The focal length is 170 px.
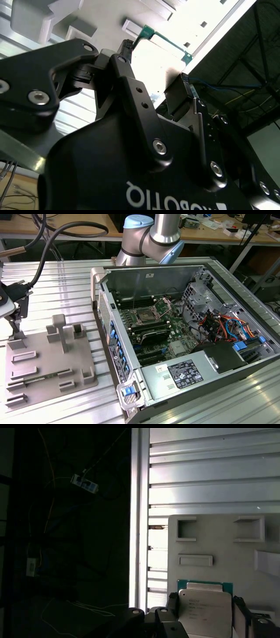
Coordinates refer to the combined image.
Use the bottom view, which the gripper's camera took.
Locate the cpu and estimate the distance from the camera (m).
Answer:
(204,613), 0.132 m

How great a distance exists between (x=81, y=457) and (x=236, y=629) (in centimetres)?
135.2

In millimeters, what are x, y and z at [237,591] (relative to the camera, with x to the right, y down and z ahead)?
(161, 89, 281)

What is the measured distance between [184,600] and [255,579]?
202mm

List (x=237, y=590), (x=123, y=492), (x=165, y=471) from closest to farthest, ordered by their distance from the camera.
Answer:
(x=237, y=590), (x=165, y=471), (x=123, y=492)

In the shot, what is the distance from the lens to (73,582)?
1.206 meters

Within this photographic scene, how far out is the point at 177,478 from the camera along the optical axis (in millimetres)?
318

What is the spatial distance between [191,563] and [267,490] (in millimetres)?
170

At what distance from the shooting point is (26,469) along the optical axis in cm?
135.0

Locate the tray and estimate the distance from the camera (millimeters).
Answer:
(218,542), 290 millimeters

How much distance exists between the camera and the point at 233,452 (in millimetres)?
293

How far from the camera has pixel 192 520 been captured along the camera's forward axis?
0.912 feet

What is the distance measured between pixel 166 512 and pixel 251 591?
19.2 cm

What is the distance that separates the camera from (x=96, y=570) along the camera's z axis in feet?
3.818

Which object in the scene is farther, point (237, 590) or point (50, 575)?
point (50, 575)

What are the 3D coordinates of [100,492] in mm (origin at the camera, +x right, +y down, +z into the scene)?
(-263, -295, 1177)

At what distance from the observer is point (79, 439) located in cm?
122.5

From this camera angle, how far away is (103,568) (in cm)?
115.2

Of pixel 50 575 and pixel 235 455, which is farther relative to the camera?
pixel 50 575
